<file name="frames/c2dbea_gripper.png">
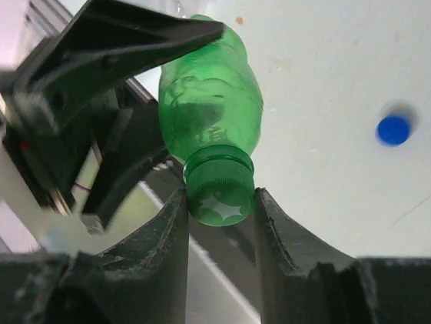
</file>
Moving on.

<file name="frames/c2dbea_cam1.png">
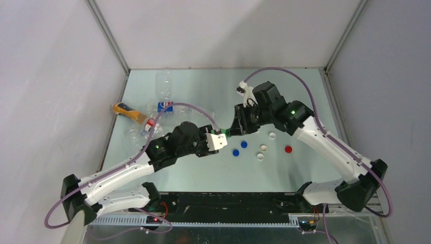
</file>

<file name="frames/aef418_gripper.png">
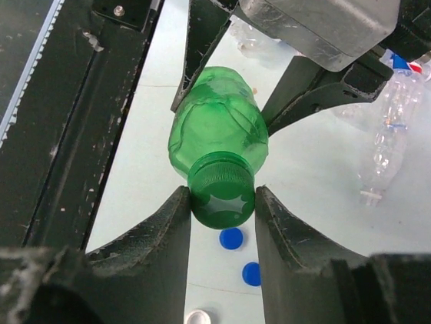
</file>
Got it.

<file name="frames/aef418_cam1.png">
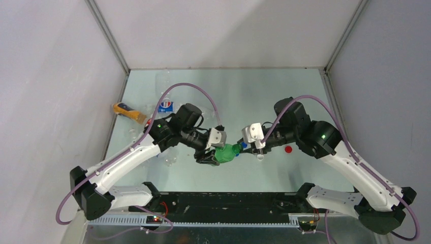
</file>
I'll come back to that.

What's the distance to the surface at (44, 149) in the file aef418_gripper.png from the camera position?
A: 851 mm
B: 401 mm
B
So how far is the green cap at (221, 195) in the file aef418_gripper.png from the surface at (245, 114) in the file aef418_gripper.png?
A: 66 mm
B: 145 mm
A
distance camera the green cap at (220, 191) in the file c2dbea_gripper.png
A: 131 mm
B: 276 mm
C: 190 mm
A
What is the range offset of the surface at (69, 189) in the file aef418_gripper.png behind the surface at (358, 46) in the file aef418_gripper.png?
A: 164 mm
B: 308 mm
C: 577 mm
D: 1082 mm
B
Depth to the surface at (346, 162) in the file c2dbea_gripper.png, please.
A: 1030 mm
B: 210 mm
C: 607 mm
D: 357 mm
D
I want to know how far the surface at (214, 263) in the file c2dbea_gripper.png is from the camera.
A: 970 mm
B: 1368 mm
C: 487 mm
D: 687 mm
C
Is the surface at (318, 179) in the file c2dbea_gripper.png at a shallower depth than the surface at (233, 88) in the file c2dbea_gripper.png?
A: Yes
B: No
B
